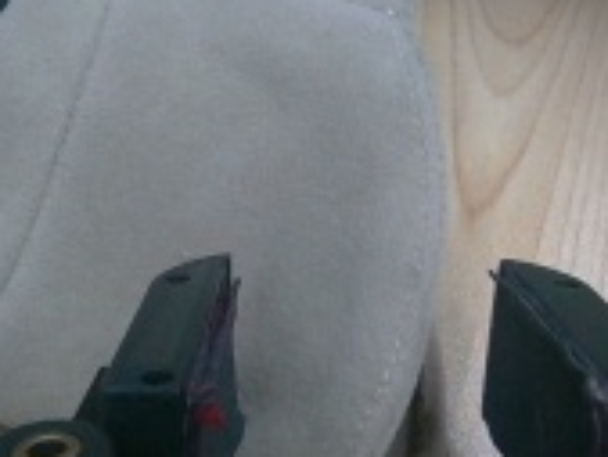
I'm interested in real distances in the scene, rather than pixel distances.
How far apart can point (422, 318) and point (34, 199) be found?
2.19 inches

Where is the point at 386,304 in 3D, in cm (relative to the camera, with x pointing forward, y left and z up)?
(10.2, -1.1, -1.0)

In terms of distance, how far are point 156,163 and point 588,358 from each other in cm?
6.4

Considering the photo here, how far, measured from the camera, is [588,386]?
7.2 cm

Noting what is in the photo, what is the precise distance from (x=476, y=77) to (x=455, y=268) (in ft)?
0.156

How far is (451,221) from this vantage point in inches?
5.51

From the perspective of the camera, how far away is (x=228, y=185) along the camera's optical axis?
0.363 ft

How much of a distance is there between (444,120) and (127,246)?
0.242ft

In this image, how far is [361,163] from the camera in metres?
0.122

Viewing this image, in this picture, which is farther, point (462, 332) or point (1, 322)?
point (462, 332)

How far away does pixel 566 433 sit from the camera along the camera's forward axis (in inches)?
3.02

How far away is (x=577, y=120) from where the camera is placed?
15.6 centimetres

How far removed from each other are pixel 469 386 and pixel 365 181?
0.036 meters

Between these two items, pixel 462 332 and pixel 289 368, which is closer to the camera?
pixel 289 368

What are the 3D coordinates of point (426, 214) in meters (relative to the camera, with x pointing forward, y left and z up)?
(0.120, -0.019, 0.002)

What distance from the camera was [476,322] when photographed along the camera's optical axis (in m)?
0.128

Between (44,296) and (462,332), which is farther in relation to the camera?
(462,332)

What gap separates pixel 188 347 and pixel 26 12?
3.04 inches

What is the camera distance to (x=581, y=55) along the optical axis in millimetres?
167

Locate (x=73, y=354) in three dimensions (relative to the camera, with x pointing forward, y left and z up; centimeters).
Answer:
(10.0, 3.0, -1.6)

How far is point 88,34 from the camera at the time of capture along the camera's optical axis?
13.1 centimetres
